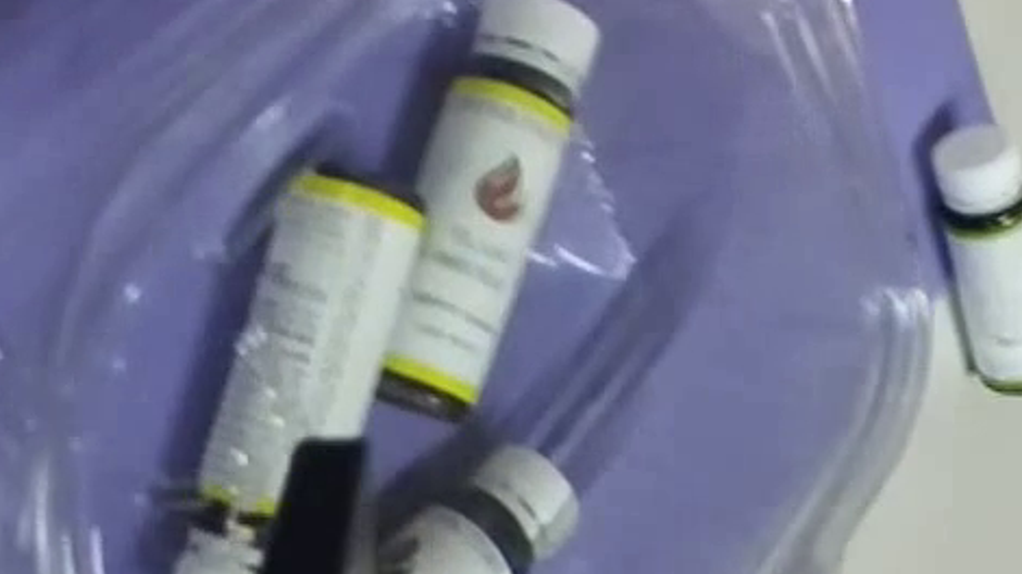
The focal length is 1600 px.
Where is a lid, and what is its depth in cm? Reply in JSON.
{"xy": [533, 29], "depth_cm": 29.5}
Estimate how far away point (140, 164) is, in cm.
26.6
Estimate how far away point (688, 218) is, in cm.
36.8
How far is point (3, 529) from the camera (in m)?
0.257
